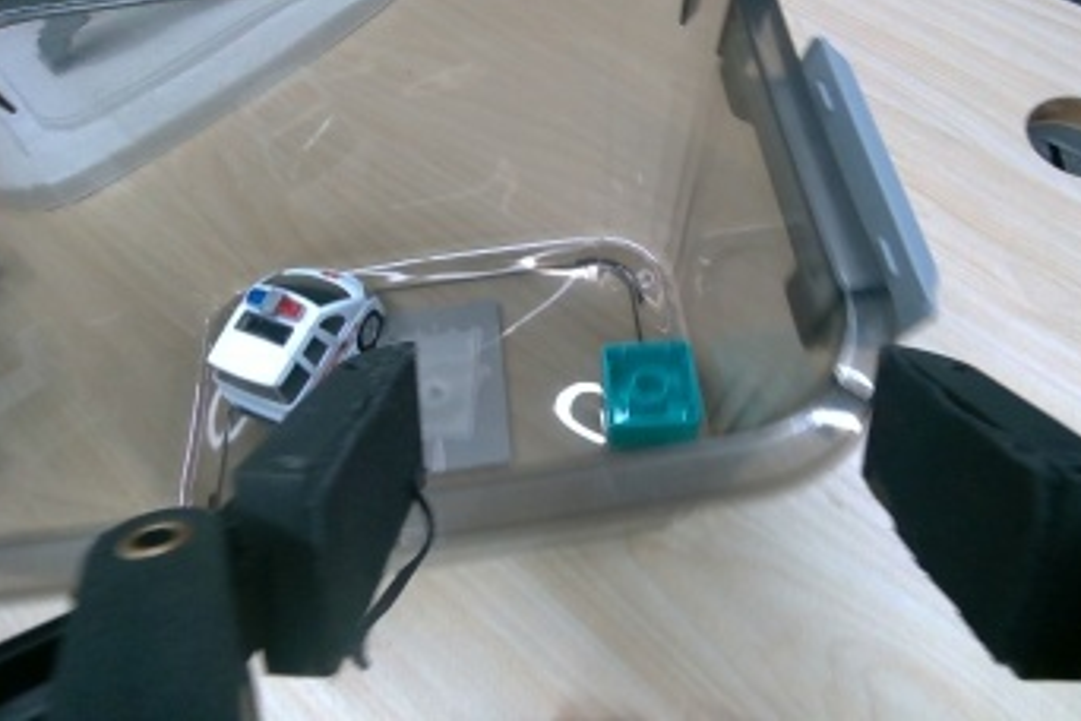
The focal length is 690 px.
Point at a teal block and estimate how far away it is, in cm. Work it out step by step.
Position in the image: (649, 393)
Endpoints: (602, 397), (699, 388)
Apparent span = √((699 - 602)² + (397 - 388)²) = 97 px
Physical span ≈ 3.3 cm
Distance = focal length · physical span / apparent span = 690 · 3.3 / 97 = 23.5 cm
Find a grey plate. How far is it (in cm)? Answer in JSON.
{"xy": [456, 387], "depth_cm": 26.8}
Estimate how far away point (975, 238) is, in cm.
29.2
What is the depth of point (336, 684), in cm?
22.8
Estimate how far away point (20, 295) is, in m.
0.30
